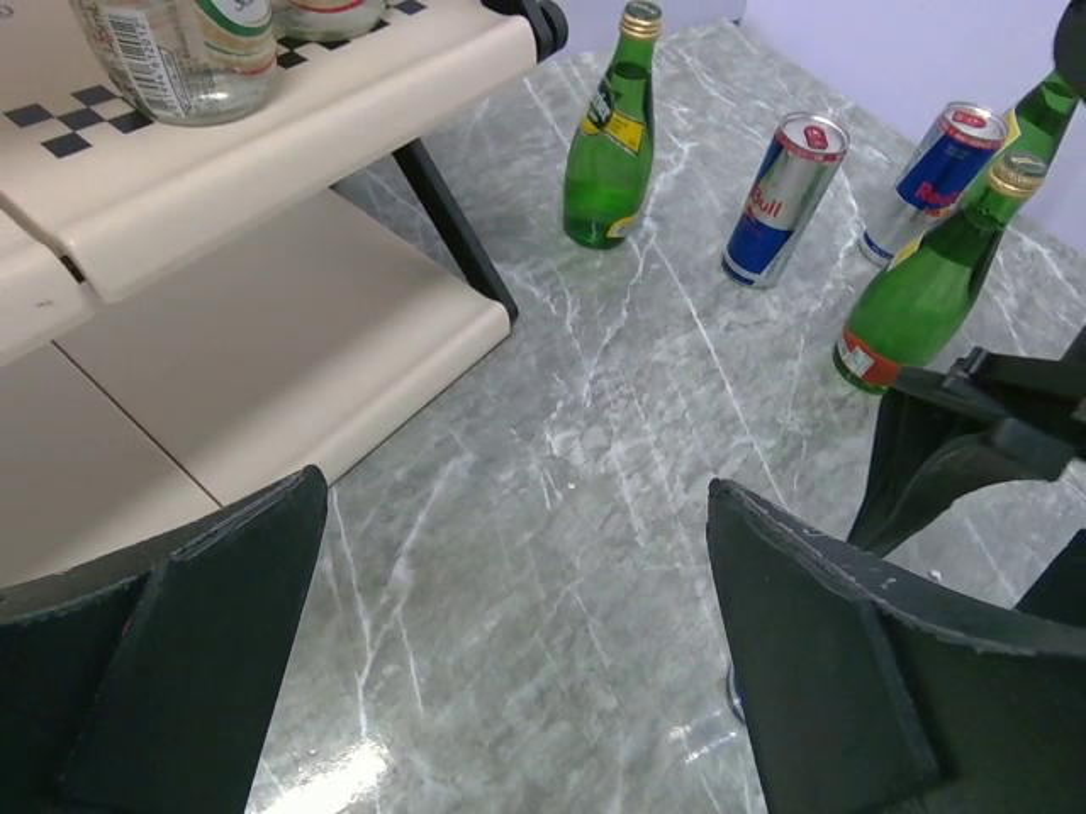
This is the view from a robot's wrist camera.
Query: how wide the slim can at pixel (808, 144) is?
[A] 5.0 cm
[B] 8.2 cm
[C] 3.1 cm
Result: [A]
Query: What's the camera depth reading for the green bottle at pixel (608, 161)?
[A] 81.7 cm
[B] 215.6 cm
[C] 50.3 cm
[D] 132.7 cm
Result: [C]
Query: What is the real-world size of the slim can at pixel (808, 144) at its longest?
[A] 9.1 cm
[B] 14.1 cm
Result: [B]
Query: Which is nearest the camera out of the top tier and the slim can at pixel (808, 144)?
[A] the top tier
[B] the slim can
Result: [A]
